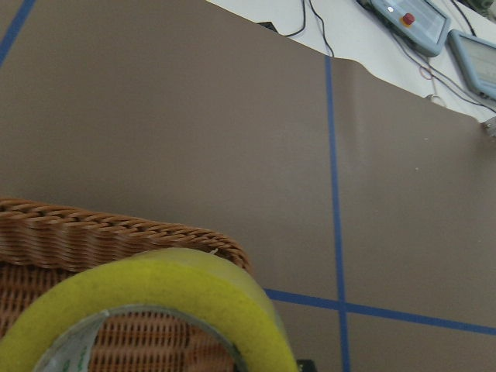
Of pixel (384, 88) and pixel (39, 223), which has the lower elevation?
pixel (384, 88)
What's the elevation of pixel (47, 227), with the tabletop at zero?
5.6 centimetres
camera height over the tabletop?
34.5 centimetres
